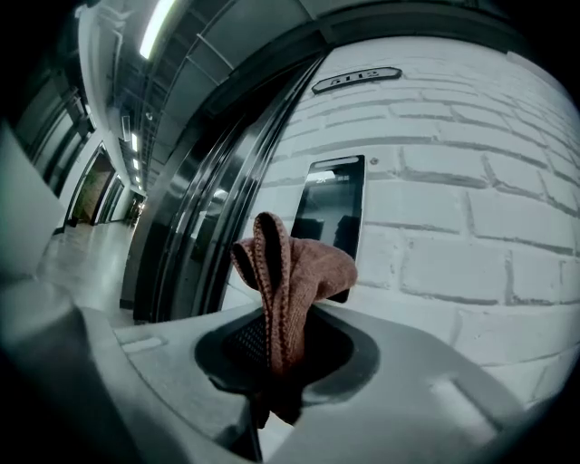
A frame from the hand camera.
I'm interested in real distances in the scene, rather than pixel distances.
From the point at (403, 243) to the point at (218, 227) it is 252 mm.
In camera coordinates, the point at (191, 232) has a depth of 906 mm.
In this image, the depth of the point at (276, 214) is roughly 205 mm.
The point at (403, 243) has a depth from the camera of 108 mm.
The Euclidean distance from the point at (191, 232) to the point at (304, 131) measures 1041 mm.
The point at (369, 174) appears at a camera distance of 150 mm.
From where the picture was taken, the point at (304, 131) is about 252 mm away.
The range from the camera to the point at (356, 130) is 184 mm.
